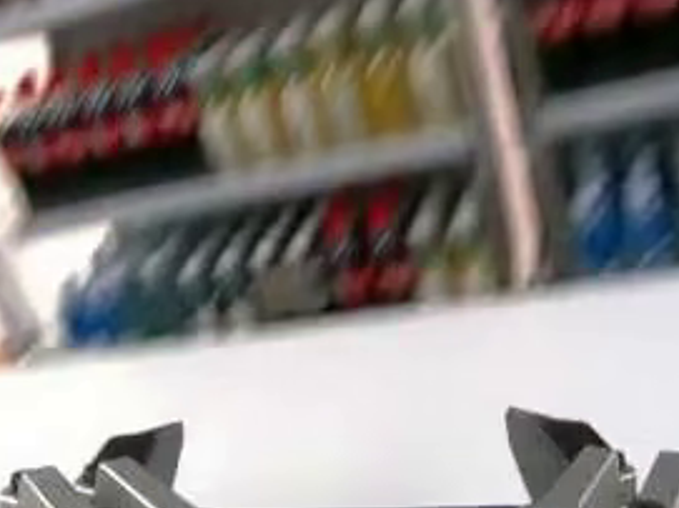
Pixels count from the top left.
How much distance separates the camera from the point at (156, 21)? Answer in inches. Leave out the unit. 64.2
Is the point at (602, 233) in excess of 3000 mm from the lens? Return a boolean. False
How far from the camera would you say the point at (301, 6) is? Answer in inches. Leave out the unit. 60.9
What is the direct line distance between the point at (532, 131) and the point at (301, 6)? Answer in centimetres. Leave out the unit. 57.7
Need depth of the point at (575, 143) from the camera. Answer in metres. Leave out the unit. 1.391
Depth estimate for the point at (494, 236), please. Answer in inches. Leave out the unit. 49.3
